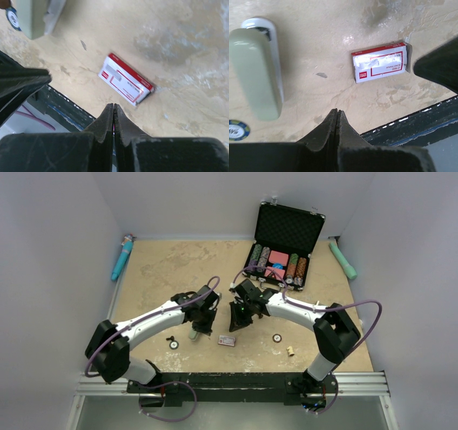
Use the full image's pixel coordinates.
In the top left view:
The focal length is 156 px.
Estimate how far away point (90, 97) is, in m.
0.28
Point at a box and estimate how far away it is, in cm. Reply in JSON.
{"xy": [126, 79], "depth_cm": 19.5}
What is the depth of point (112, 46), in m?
0.20
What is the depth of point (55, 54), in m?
0.26
